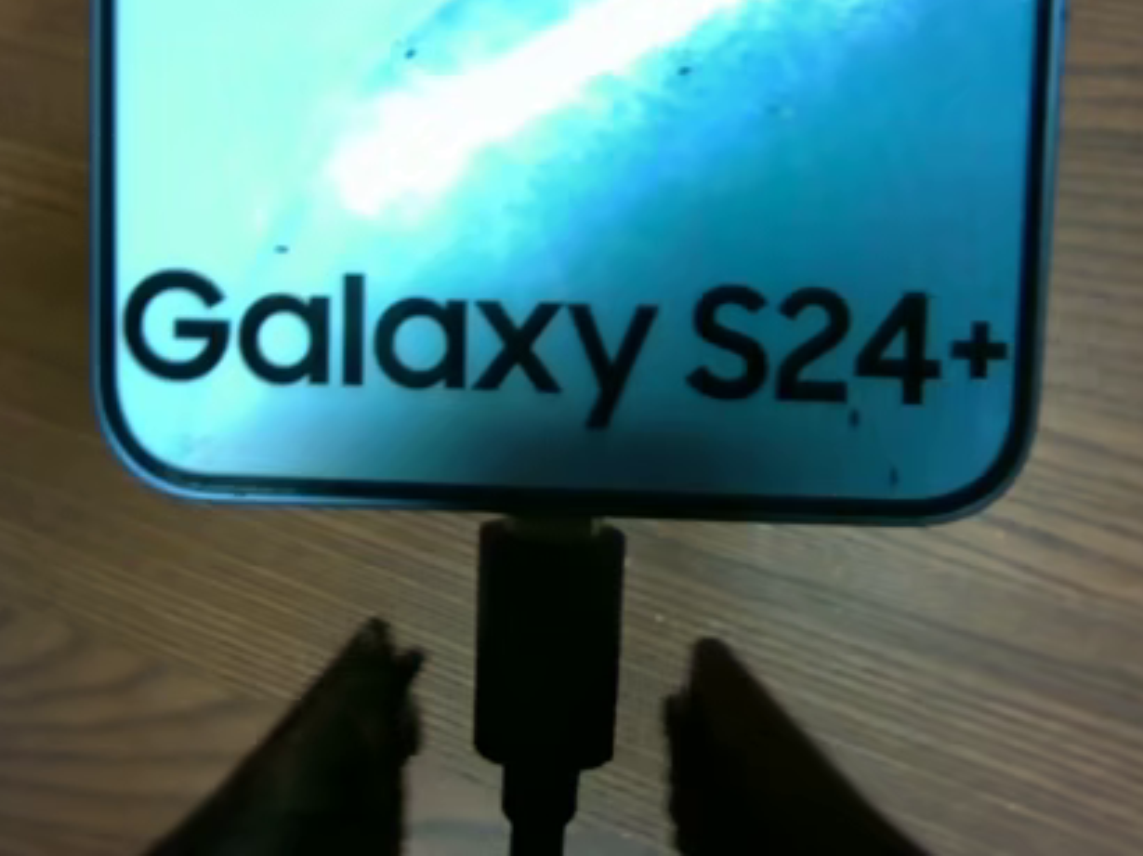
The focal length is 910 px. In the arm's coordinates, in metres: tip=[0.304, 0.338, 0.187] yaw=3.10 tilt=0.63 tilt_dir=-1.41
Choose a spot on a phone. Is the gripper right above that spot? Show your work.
Phone: at (578, 121)
Spot straight below the gripper: (558, 682)
Gap right in the image ≈ 0.006 m
Gap up in the image ≈ 0.048 m
Image right, in the arm's axes = (cos(yaw), sin(yaw)) = (cos(3.10), sin(3.10)) = (-0.999, 0.042)
Image up, in the arm's axes = (-sin(yaw), cos(yaw)) = (-0.042, -0.999)
Move = gap right × image right + gap up × image up = 0.006 × (-0.999, 0.042) + 0.048 × (-0.042, -0.999) = (-0.008, -0.048) m
Target = tip + move = (0.304, 0.338) + (-0.008, -0.048) = (0.296, 0.290) m
Distance to move = √((-0.008)² + (-0.048)²) = 0.049 m
Lined up (within 0.02 m)? 0.049 ≥ 0.02, so no
